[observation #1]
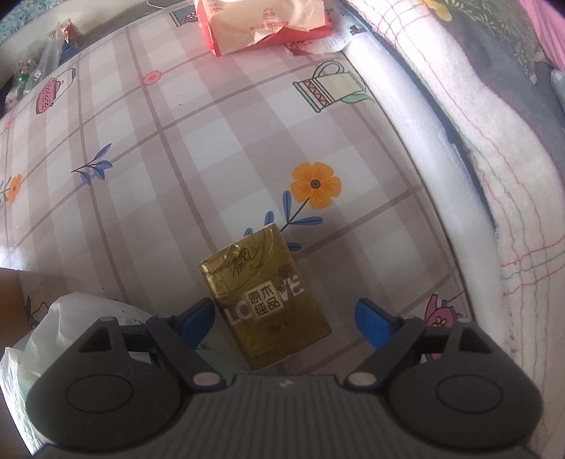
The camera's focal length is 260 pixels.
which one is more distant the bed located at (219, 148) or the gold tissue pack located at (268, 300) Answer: The more distant is the bed.
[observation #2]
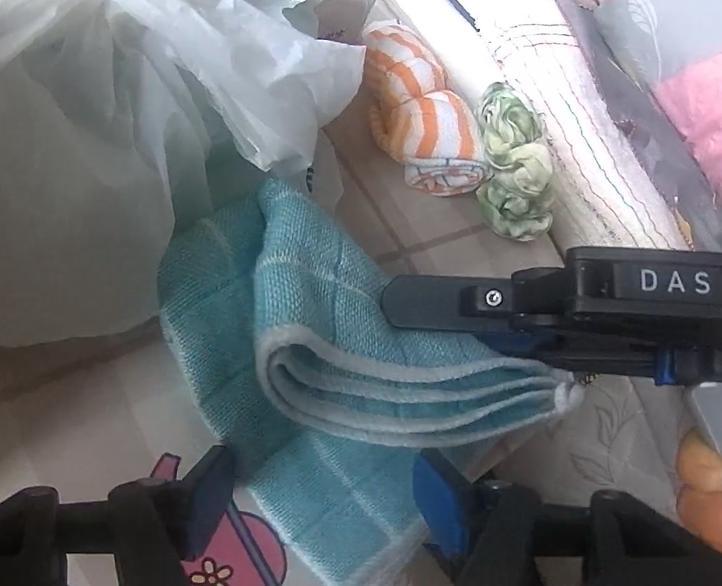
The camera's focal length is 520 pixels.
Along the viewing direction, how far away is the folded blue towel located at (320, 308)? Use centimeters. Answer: 14.6 cm or so.
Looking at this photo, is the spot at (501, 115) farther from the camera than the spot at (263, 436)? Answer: Yep.
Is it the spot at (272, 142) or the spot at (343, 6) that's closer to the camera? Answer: The spot at (272, 142) is closer to the camera.
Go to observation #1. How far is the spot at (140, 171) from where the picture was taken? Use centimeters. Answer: Close to 18.1 cm.
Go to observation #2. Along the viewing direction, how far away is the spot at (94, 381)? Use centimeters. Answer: It's 14.0 cm away.
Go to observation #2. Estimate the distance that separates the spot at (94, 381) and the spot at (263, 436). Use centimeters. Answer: 5.4 cm
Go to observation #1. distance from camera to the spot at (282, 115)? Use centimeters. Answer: 19.0 cm.
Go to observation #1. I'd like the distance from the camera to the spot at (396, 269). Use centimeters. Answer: Estimated at 17.4 cm.
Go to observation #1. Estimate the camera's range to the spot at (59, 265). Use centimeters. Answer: Close to 16.6 cm.
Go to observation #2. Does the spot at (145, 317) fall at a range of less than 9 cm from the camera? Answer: Nope.
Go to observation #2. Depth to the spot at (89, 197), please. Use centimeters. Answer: Its depth is about 11.7 cm.
